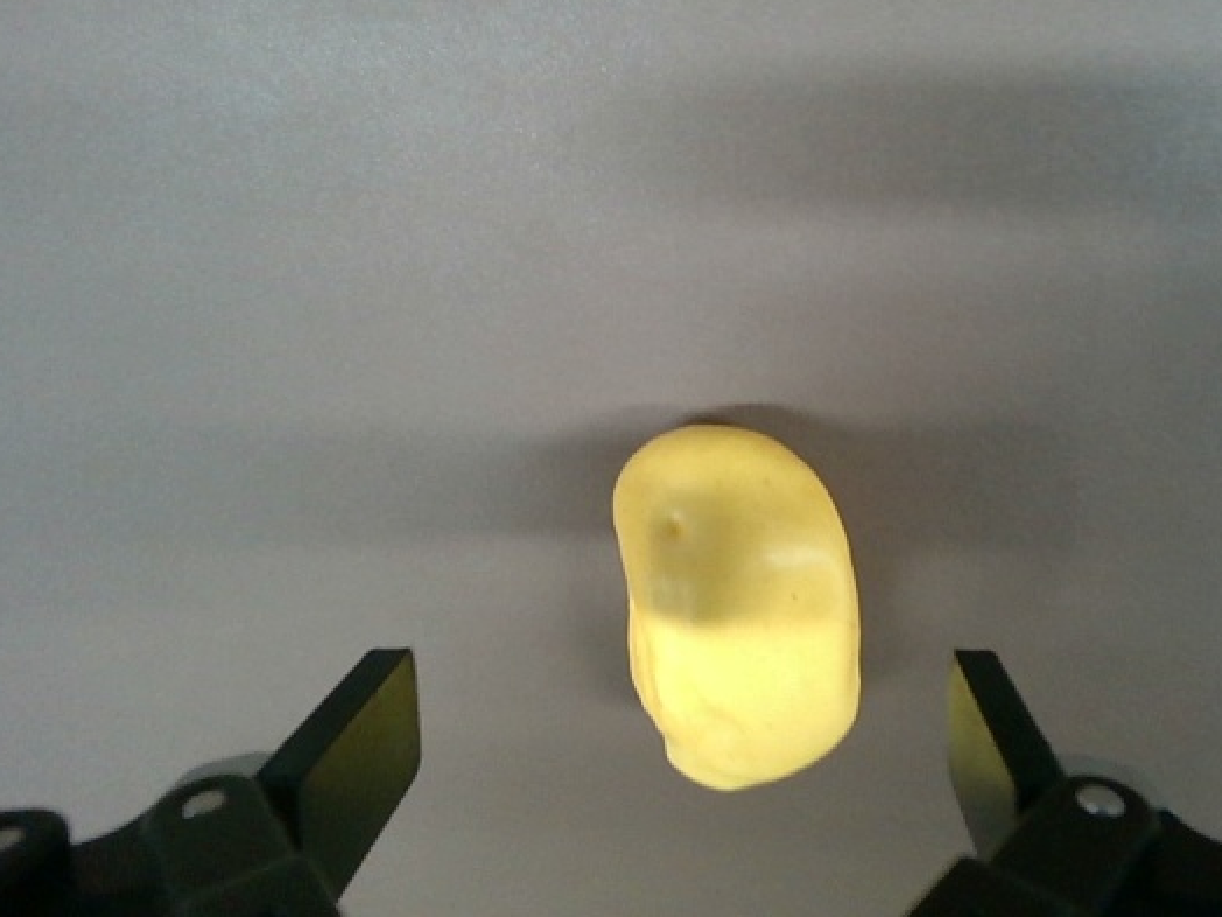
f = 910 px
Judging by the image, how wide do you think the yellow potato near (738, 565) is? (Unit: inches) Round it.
Approximately 2 inches.
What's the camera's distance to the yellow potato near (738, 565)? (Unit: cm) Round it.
Approximately 19 centimeters.
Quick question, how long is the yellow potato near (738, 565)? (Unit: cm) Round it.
Approximately 8 centimeters.
